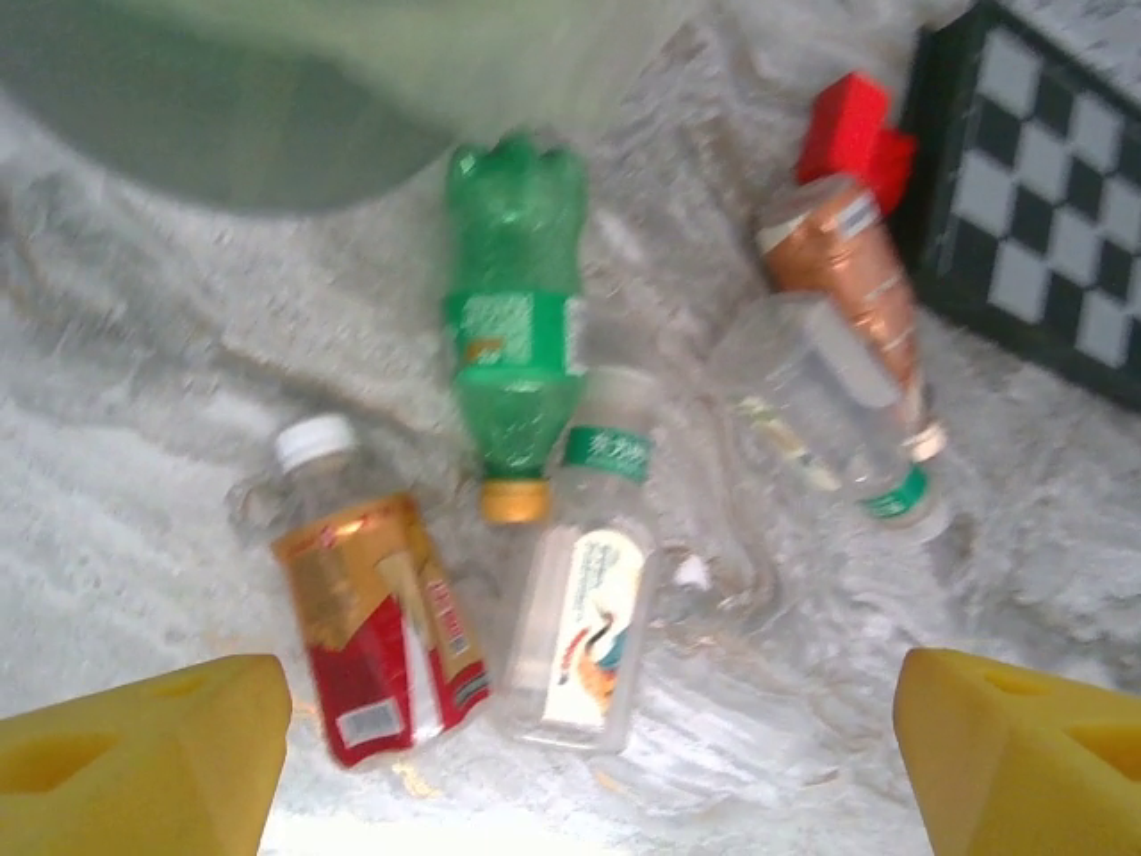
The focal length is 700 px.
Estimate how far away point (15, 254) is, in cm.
26.7
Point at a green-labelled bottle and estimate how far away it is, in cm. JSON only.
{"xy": [517, 197], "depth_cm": 29.0}
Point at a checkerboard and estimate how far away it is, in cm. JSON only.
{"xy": [1017, 223], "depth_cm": 41.4}
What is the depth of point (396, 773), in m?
0.311
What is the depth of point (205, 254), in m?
0.291
